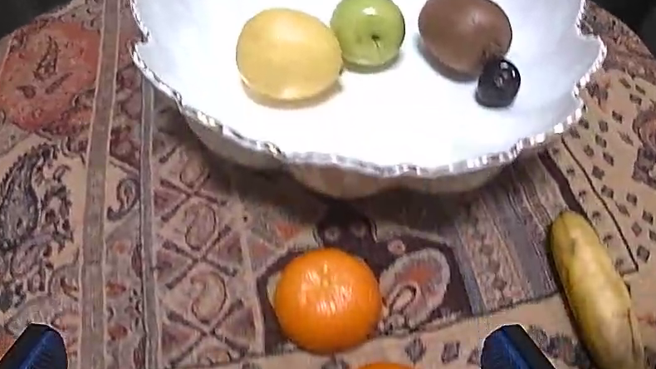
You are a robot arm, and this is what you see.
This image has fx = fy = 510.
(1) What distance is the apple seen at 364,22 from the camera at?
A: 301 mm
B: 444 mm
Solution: A
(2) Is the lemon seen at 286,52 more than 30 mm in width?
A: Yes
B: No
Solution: A
